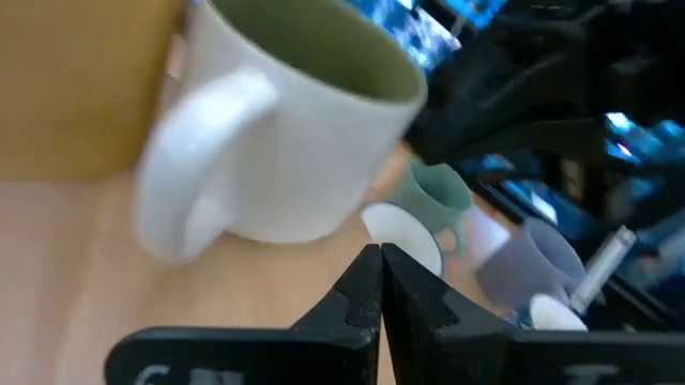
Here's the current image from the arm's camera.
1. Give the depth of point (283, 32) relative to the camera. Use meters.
0.198m
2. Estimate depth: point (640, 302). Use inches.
24.3in
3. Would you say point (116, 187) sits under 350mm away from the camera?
Yes
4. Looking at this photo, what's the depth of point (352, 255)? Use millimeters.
210mm
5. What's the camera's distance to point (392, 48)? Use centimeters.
18.8cm
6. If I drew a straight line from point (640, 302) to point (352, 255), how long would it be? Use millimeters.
684mm
